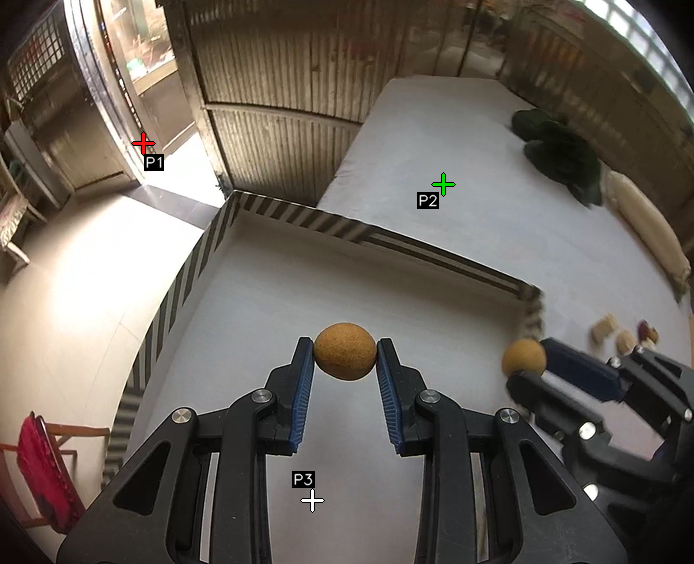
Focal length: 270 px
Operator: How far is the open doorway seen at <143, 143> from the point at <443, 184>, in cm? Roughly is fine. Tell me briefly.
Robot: approx 180 cm
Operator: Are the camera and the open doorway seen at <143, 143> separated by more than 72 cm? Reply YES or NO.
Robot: YES
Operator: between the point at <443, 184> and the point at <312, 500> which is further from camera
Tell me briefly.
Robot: the point at <443, 184>
